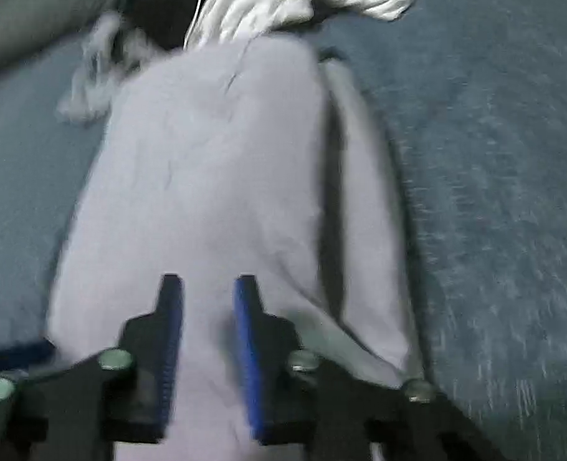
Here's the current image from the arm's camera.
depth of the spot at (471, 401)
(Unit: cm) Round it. Around 17 centimetres.
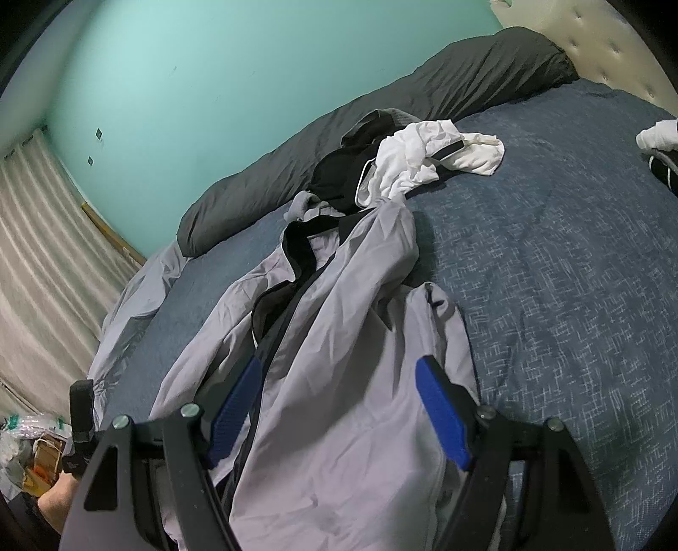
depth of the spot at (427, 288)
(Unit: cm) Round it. Around 24 centimetres.
